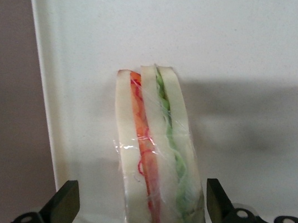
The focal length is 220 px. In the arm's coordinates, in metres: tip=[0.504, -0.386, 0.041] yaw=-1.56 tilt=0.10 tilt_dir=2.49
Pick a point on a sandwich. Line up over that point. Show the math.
Sandwich: at (156, 150)
Spot straight below the gripper: (141, 172)
Error right in the image: about 0.013 m
Error up in the image: about 0.034 m
Image right, in the arm's axes = (cos(yaw), sin(yaw)) = (cos(-1.56), sin(-1.56)) = (0.011, -1.000)
Image up, in the arm's axes = (-sin(yaw), cos(yaw)) = (1.000, 0.011)
Move = error right * image right + error up * image up = 0.013 * (0.011, -1.000) + 0.034 * (1.000, 0.011) = (0.034, -0.013) m
Target = tip + move = (0.504, -0.386) + (0.034, -0.013) = (0.538, -0.399) m
Distance to move = sqrt(0.034^2 + (-0.013)^2) = 0.036 m
Already lined up (within 0.02 m)? 0.036 >= 0.02, so no
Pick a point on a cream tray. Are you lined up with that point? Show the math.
Cream tray: at (245, 33)
Spot straight below the gripper: (141, 172)
Error right in the image: about 0.080 m
Error up in the image: about 0.102 m
Image right, in the arm's axes = (cos(yaw), sin(yaw)) = (cos(-1.56), sin(-1.56)) = (0.011, -1.000)
Image up, in the arm's axes = (-sin(yaw), cos(yaw)) = (1.000, 0.011)
Move = error right * image right + error up * image up = 0.080 * (0.011, -1.000) + 0.102 * (1.000, 0.011) = (0.103, -0.079) m
Target = tip + move = (0.504, -0.386) + (0.103, -0.079) = (0.607, -0.465) m
Distance to move = sqrt(0.103^2 + (-0.079)^2) = 0.130 m
Lined up (within 0.02 m)? 0.130 >= 0.02, so no
